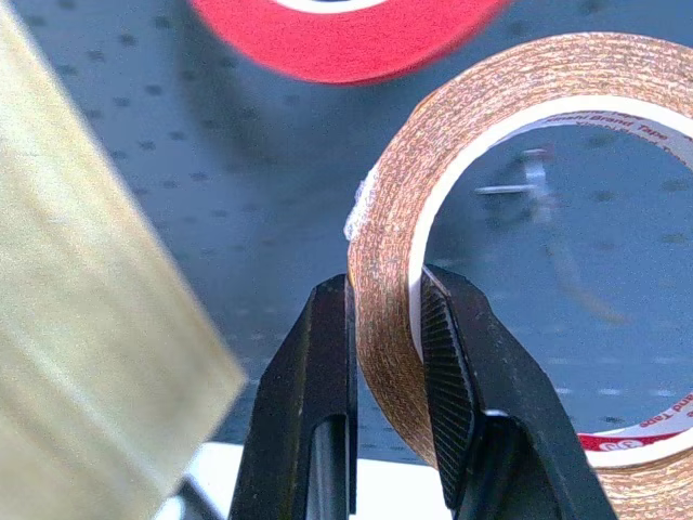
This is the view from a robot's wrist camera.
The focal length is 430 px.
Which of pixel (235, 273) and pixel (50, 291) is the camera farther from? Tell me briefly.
Of pixel (235, 273) and pixel (50, 291), the one sitting further away is pixel (235, 273).
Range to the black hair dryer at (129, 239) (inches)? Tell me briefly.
I don't see any black hair dryer in this image.
